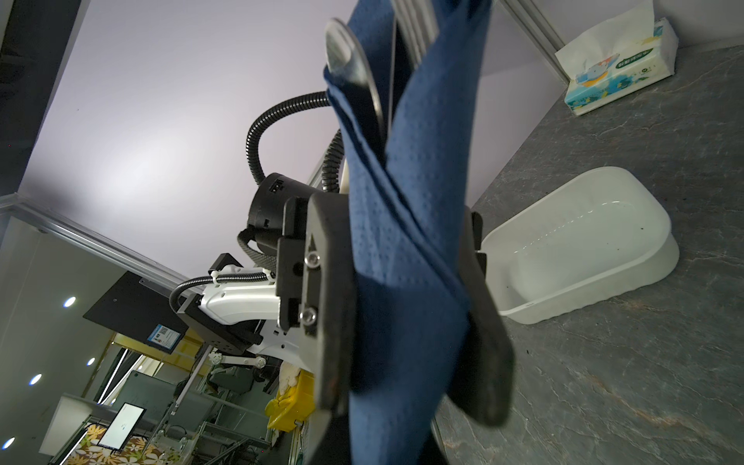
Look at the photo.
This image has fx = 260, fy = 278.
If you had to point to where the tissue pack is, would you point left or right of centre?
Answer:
right
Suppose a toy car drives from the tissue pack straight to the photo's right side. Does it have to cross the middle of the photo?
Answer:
no
